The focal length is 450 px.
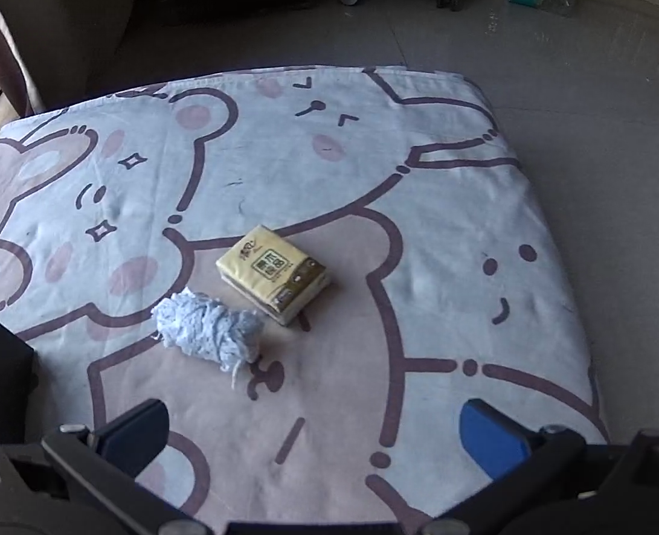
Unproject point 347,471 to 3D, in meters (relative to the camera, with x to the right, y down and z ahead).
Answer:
(0.012, 0.137, 0.279)

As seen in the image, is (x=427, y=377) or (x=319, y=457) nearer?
(x=319, y=457)

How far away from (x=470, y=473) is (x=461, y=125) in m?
0.370

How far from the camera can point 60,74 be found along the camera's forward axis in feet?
2.101

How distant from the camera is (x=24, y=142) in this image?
19.89 inches

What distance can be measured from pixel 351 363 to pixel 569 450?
0.253m

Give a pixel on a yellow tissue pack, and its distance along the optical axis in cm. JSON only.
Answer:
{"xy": [272, 274], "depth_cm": 33.7}

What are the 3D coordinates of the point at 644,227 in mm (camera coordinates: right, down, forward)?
(535, -75, 625)

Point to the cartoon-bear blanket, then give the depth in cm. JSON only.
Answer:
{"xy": [247, 145], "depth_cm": 46.5}

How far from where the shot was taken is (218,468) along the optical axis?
280mm

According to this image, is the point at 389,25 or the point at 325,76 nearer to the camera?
the point at 325,76

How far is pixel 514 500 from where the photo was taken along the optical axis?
0.199 feet

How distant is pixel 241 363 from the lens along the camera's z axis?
30.1cm

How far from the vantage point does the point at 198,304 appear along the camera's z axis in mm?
306

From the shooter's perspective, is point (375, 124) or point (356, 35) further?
point (356, 35)

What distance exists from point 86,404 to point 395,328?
0.251 m

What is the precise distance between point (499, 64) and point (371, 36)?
0.983ft

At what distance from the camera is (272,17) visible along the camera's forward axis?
3.326 ft

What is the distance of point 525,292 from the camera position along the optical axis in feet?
1.169
